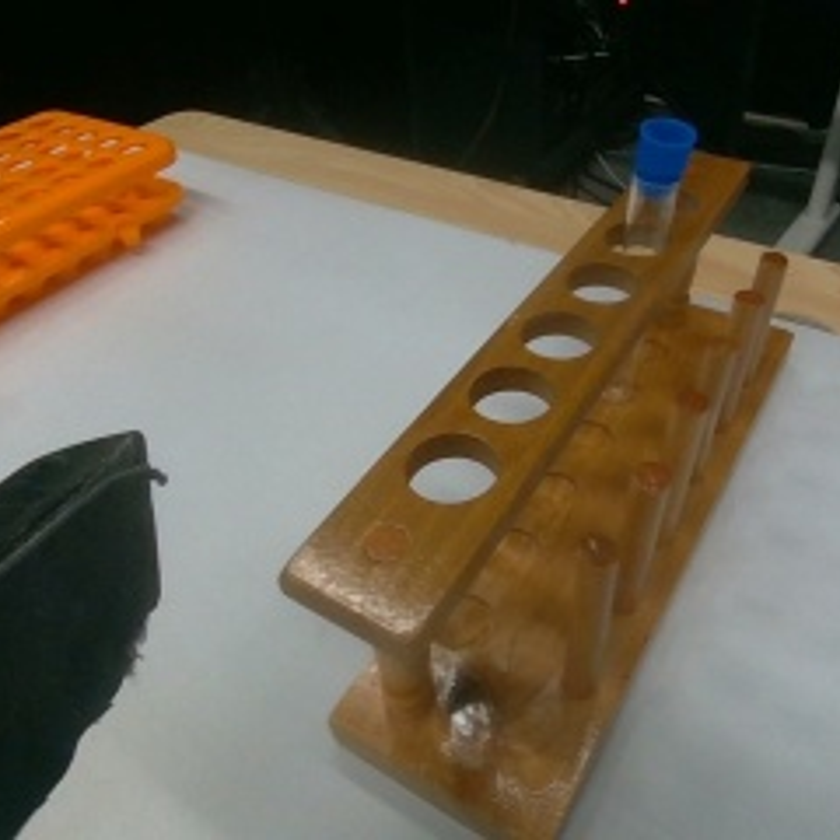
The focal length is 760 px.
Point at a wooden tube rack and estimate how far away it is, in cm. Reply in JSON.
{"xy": [439, 582], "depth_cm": 15.7}
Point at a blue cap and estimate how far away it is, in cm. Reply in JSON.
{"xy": [666, 134], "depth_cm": 22.8}
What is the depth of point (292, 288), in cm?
40.2
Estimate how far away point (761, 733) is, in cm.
21.5
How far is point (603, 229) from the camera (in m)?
0.26
